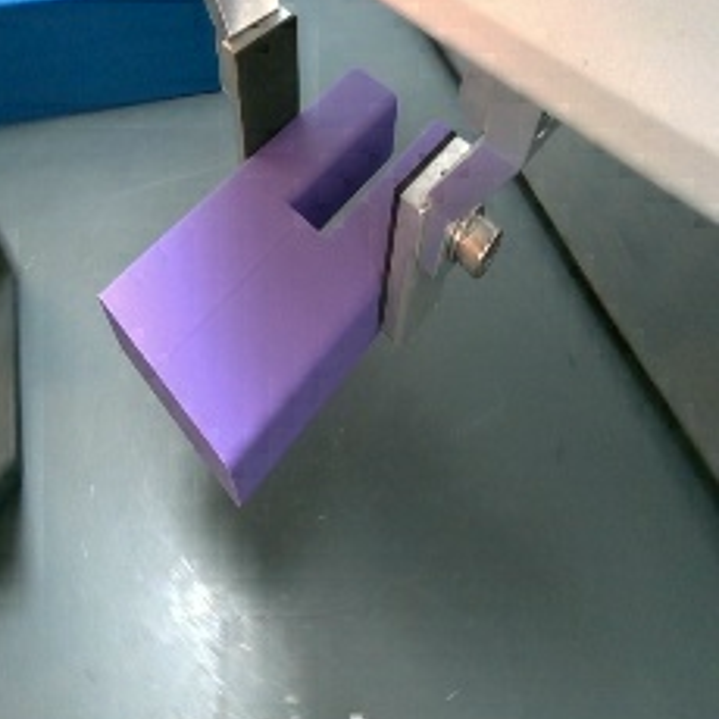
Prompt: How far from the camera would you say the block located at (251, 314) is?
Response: 0.124m

